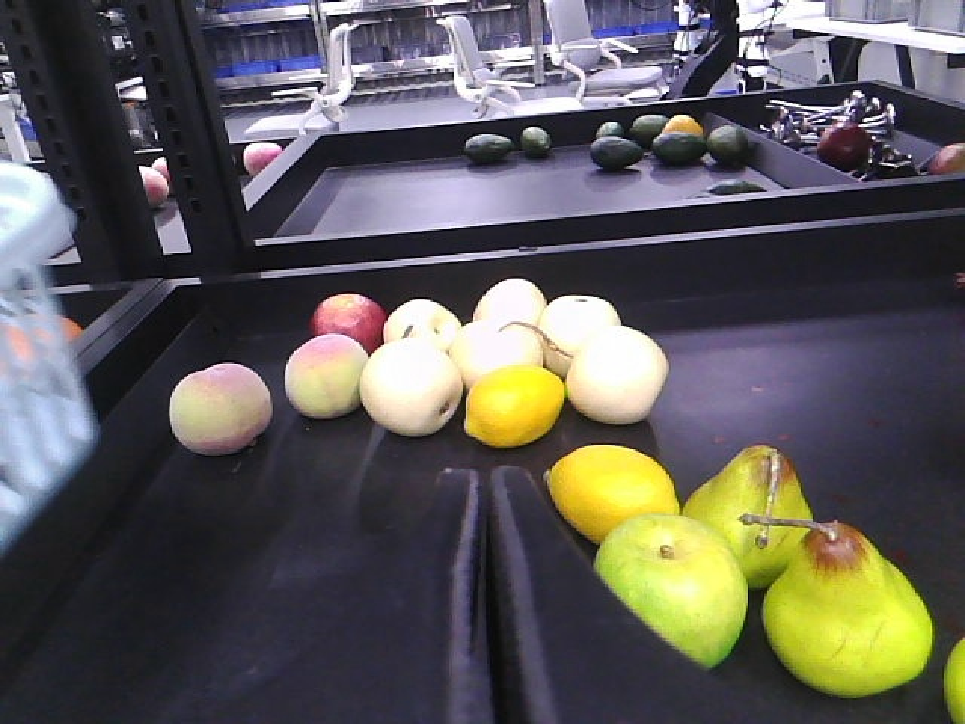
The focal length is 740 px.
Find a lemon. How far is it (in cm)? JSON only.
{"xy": [514, 403], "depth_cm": 58.8}
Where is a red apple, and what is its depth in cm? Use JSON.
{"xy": [846, 142], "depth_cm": 118.7}
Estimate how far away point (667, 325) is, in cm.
79.6
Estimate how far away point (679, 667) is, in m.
0.067
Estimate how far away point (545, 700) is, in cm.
6.1
